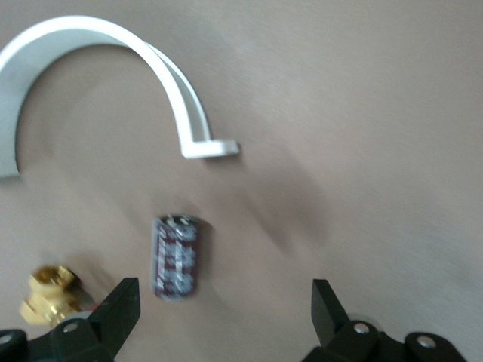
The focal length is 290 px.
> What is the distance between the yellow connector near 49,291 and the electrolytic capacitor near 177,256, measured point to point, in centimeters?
It comes to 10.9cm.
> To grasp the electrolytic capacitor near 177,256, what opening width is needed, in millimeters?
That'd be about 26mm.
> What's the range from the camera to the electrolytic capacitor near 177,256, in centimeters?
Estimated at 17.2cm.
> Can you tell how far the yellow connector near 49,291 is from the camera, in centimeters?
The camera is 20.4cm from the yellow connector near 49,291.
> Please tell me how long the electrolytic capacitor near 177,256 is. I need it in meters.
About 0.052m.
